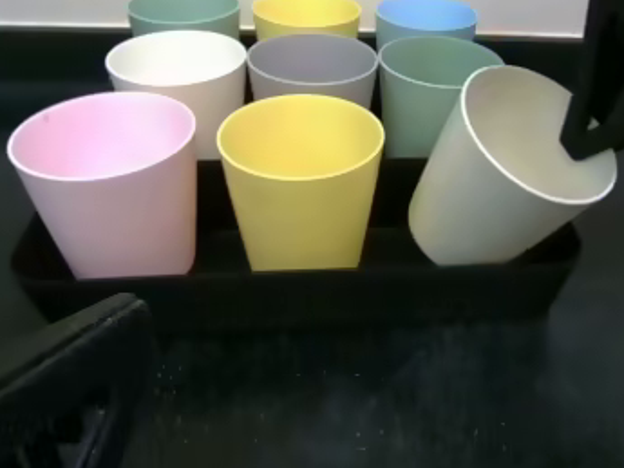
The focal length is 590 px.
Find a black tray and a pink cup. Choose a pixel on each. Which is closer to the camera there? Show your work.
Black tray: pixel (295, 288), depth ≈ 26.4 cm
Pink cup: pixel (105, 181), depth ≈ 23.4 cm
Compare the depths: 23.4 < 26.4
Answer: pink cup
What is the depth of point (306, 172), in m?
0.306
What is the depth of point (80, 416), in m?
0.080
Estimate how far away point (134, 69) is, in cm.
34.3
